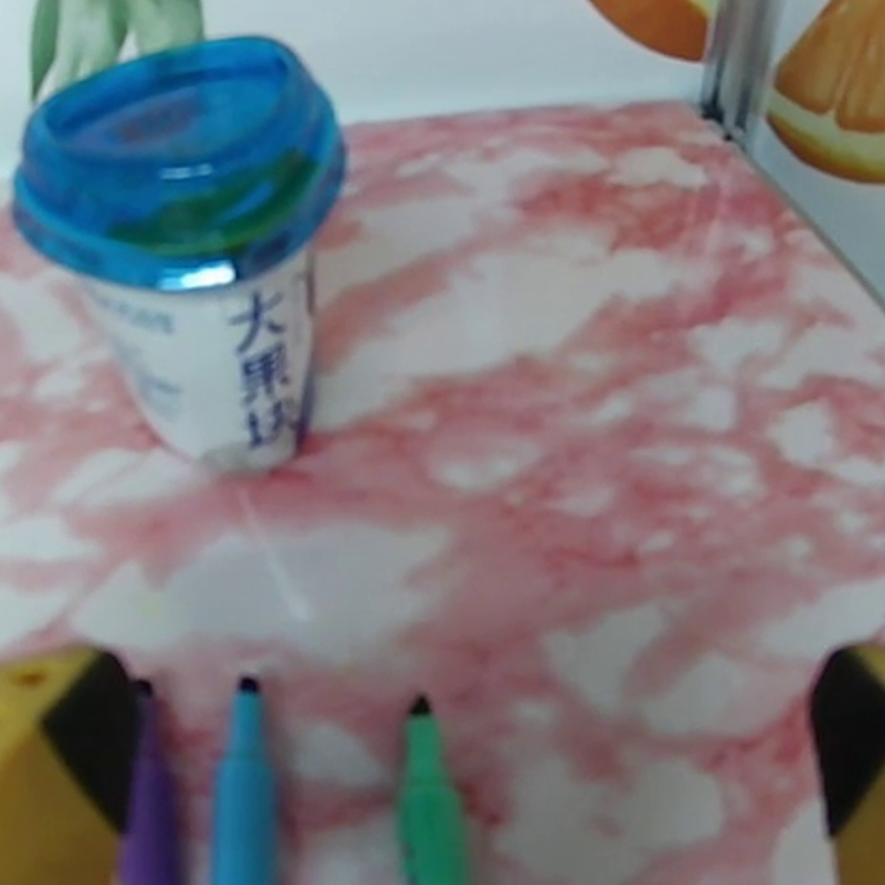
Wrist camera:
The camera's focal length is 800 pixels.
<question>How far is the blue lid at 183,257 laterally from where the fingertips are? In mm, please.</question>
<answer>68 millimetres to the left or so.</answer>
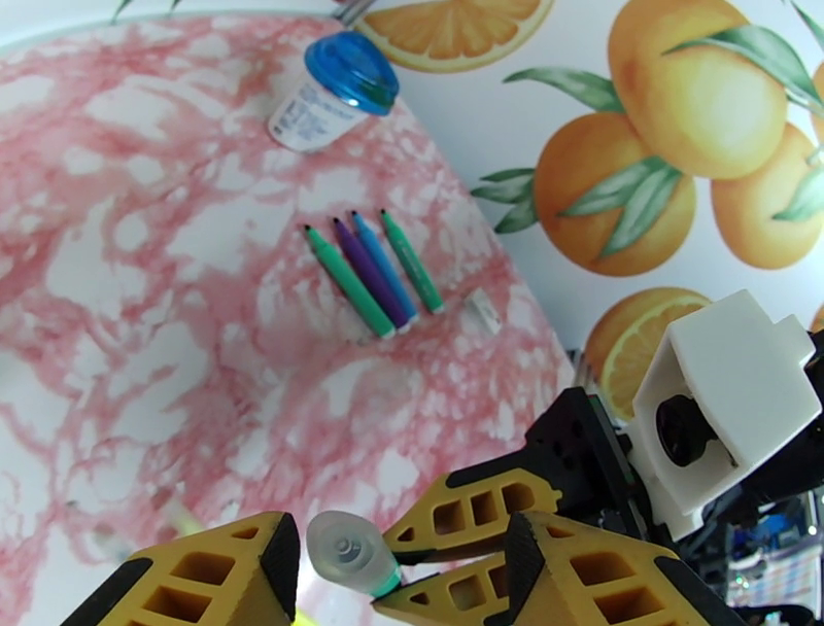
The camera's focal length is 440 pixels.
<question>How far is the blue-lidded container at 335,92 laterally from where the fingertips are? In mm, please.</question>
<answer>56 millimetres to the left or so.</answer>
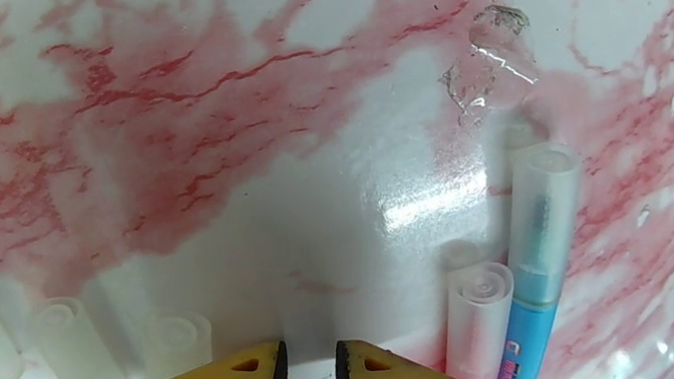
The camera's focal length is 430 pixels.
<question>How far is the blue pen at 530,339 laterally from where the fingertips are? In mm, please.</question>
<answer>53 millimetres to the right or so.</answer>
